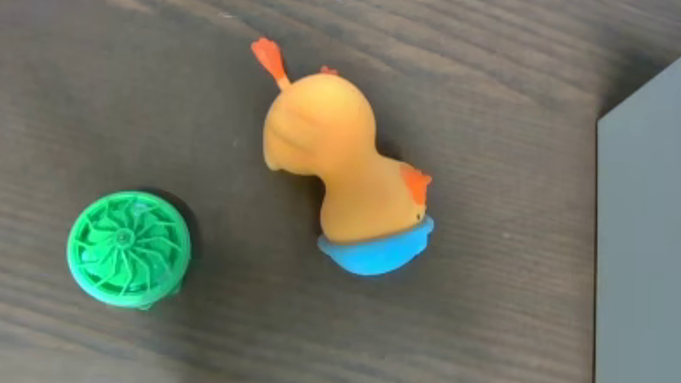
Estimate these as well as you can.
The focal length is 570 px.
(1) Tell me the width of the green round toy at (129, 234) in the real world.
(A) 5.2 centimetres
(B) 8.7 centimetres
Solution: (A) 5.2 centimetres
